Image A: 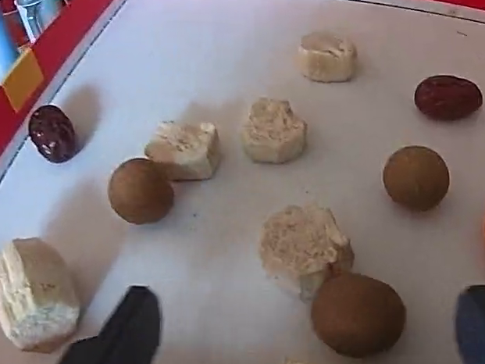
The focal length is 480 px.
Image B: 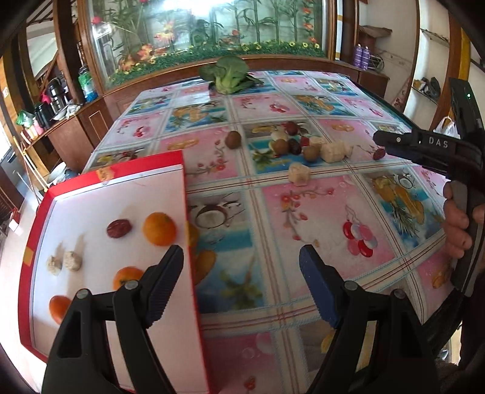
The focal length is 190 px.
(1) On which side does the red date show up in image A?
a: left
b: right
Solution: b
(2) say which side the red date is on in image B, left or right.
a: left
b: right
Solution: a
